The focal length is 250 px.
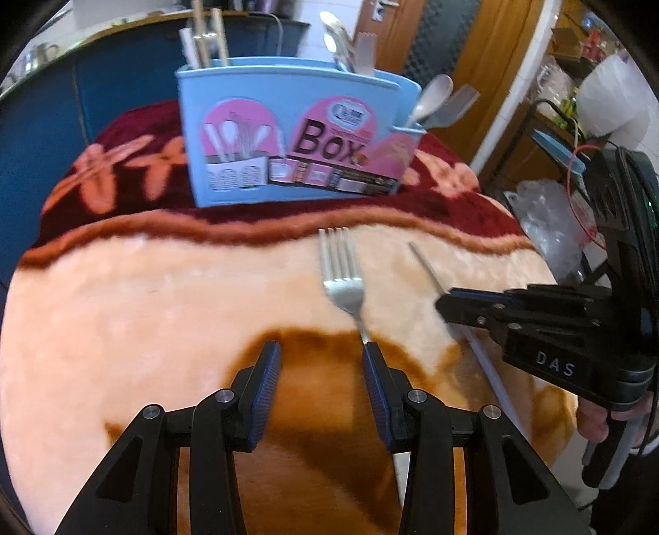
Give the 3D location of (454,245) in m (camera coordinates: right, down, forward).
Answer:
(0.115, -0.032, 0.201)

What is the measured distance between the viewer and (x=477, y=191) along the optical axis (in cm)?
29.6

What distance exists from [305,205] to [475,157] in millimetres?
1480

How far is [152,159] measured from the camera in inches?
7.81

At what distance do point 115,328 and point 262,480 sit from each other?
11.5 centimetres

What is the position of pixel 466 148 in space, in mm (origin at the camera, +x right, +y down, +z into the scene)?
(811, -761, 1144)

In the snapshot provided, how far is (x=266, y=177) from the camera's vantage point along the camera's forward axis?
170mm

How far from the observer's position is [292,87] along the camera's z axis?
11.7 cm

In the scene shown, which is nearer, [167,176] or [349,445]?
[349,445]

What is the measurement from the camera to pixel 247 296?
0.457ft

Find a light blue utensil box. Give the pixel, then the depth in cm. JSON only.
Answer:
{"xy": [288, 136], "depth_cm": 14.6}

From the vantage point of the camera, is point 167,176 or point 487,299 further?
point 167,176

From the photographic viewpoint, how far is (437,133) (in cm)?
114.0

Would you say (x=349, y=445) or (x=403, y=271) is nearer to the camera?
(x=349, y=445)

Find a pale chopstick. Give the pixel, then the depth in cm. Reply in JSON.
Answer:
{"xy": [424, 264], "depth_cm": 18.0}

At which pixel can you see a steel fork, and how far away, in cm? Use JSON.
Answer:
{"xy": [342, 284], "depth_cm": 15.4}

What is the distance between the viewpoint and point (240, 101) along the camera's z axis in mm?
117

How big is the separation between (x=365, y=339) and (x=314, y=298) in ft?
0.12

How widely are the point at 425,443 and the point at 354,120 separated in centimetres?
18.0

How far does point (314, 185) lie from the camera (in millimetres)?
188
